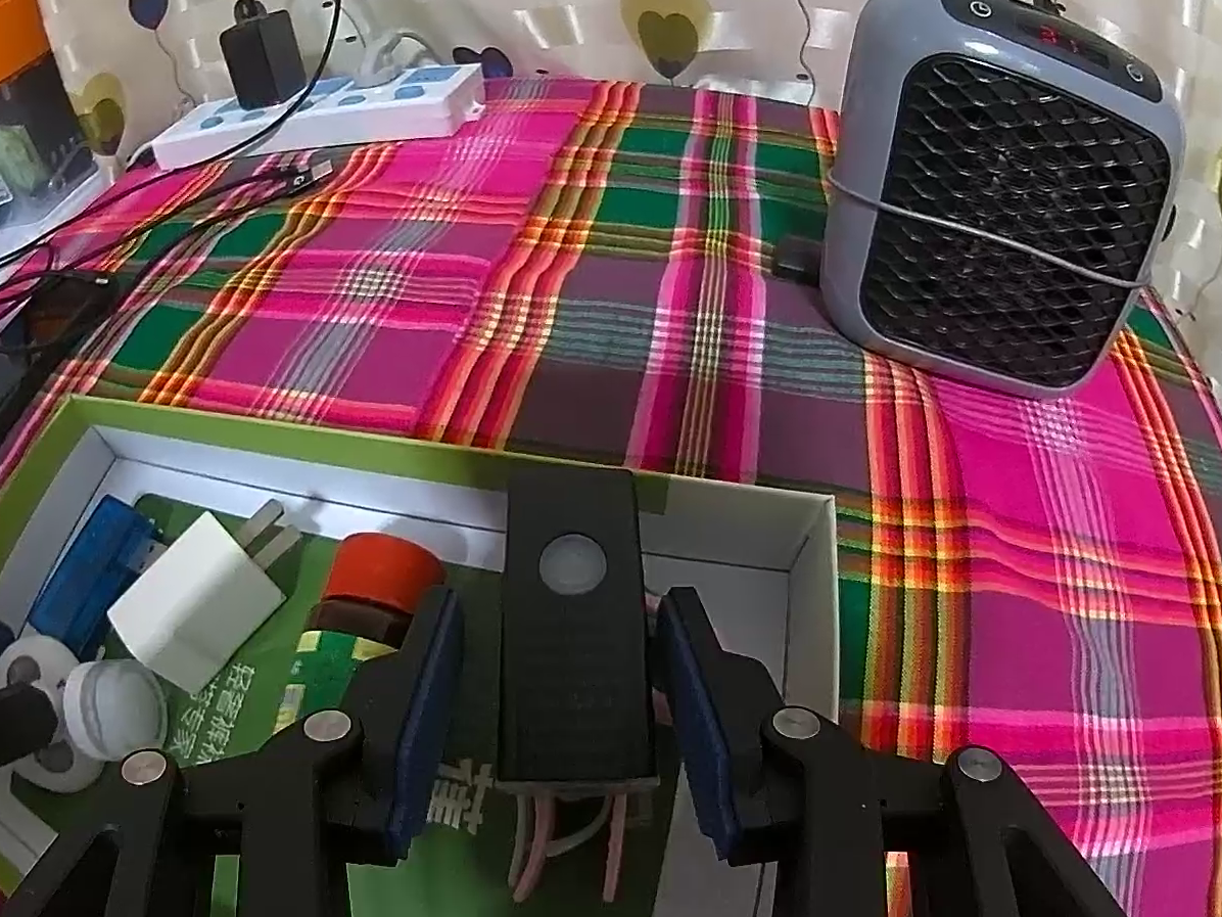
Prompt: From the camera's view, which side of the black textured block at (578, 723) faces away from the grey heater, left or right, so a sideways reach there won't hit the grey heater? Return JSON.
Response: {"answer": "left"}

Prompt: Is the black textured block at (578, 723)'s center x pixel coordinate greater than the grey heater's? Return JSON.
Response: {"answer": "no"}

